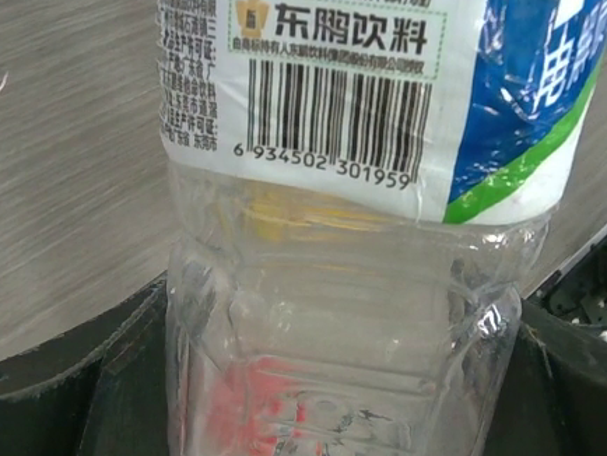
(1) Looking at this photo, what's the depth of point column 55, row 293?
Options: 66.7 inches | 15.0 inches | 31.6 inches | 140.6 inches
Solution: 15.0 inches
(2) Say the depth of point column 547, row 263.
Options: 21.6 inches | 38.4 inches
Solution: 21.6 inches
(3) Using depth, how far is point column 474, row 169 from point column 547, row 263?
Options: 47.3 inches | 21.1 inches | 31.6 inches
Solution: 21.1 inches
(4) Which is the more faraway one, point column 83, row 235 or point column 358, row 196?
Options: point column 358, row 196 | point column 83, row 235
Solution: point column 83, row 235
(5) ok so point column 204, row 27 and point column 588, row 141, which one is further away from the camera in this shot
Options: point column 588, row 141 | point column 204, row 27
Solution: point column 588, row 141
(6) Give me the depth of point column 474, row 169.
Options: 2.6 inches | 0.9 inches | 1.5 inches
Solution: 2.6 inches
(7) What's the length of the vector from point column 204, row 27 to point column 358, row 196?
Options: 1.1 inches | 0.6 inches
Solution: 1.1 inches
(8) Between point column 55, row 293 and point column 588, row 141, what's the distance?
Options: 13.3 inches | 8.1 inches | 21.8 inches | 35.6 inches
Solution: 21.8 inches
